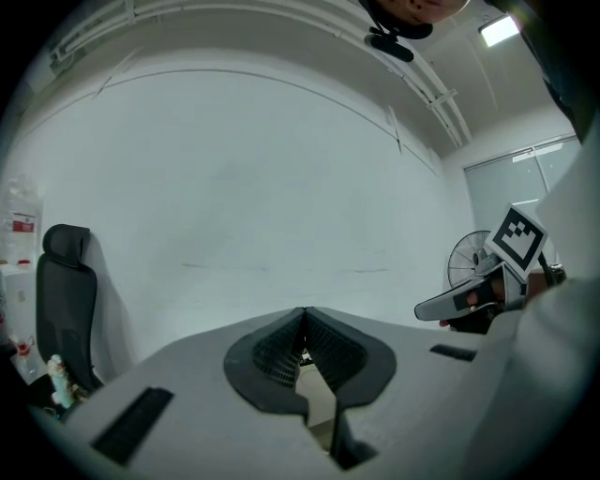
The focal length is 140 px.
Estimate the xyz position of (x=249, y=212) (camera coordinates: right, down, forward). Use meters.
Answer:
(-0.201, -0.101, 0.531)

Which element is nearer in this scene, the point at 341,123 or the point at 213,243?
the point at 213,243

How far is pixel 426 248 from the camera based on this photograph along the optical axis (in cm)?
100.2

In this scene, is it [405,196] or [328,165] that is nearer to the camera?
[328,165]

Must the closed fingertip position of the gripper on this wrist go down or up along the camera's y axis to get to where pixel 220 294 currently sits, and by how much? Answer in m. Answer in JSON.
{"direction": "down", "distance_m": 0.158}

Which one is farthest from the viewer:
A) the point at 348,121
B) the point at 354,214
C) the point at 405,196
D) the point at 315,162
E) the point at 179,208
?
the point at 405,196

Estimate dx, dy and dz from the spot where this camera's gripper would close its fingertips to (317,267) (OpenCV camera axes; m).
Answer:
(0.063, 0.078, 0.504)

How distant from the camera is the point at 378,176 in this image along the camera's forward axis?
82.4 centimetres

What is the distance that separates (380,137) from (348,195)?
0.718 meters

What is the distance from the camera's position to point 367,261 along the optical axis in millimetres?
723

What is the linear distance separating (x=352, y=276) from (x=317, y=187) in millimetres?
475

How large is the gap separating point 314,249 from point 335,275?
0.529 ft

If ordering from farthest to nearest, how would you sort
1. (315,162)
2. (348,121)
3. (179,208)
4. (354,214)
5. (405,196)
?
(405,196)
(348,121)
(354,214)
(315,162)
(179,208)

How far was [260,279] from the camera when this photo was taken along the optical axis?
0.523 m

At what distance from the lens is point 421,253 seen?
0.961m

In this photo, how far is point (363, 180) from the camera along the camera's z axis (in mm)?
766

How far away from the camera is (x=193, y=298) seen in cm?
42.7

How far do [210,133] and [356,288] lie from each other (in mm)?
1025

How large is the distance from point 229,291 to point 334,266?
0.459 meters

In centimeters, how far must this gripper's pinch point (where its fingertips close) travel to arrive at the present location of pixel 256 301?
47.9

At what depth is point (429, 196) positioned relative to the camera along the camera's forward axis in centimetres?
113.4

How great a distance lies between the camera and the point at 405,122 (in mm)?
1211

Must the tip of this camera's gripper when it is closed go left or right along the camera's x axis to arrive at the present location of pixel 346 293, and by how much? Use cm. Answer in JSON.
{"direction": "right", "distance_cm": 21.6}

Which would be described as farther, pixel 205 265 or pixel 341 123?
pixel 341 123

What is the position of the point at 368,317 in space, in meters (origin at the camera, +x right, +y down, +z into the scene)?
(0.386, 0.454, 0.702)

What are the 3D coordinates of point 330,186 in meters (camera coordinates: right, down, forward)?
(0.146, -0.260, 0.676)

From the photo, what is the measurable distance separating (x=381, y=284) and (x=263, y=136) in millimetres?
1011
